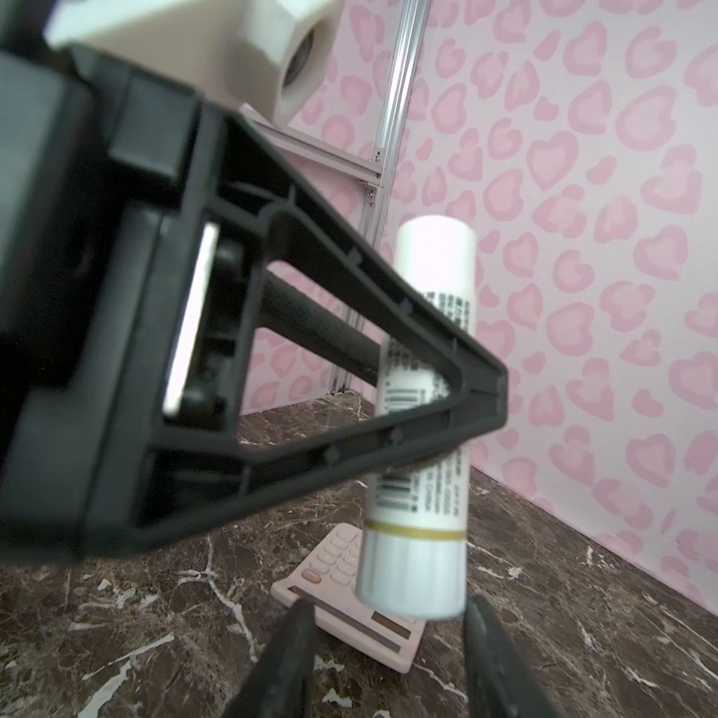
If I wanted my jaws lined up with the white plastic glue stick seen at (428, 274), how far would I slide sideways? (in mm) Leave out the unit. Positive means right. 12
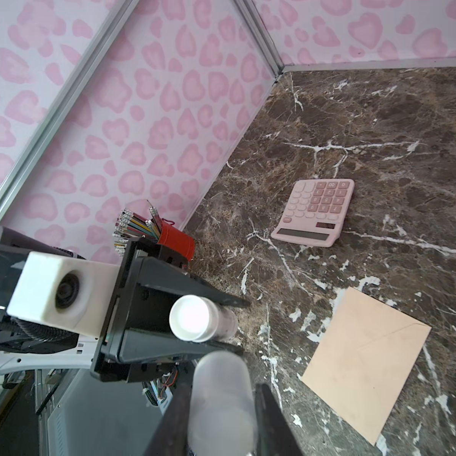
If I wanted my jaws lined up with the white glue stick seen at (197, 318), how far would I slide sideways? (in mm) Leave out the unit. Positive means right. -12
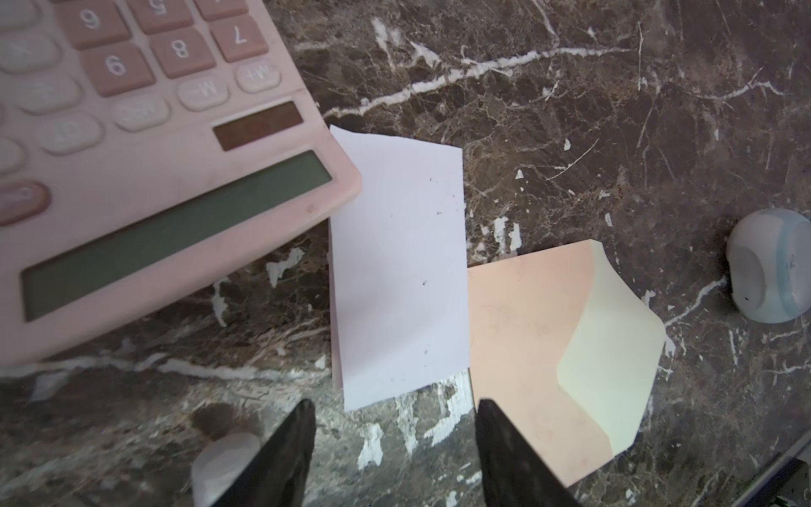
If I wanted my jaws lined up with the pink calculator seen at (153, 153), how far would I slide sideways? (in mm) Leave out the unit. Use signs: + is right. -84
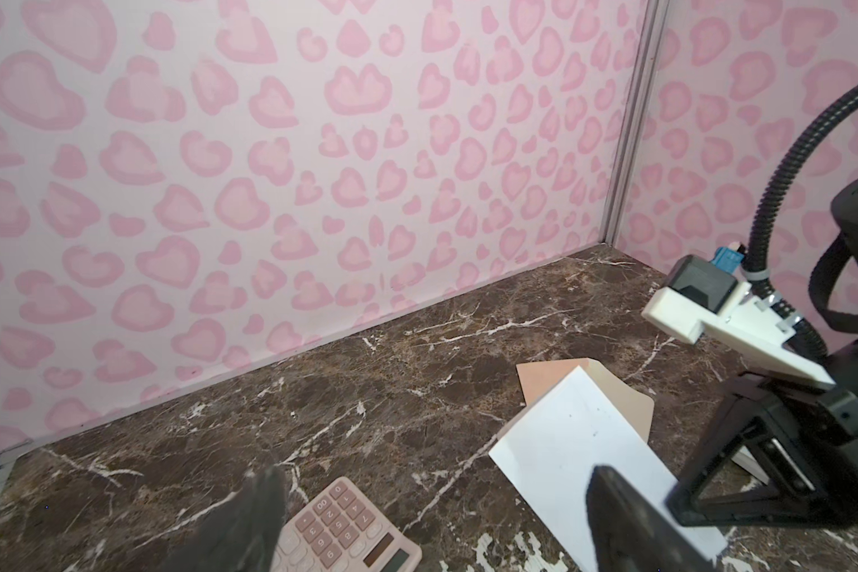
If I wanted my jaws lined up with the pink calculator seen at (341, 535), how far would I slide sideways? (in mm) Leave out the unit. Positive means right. -92
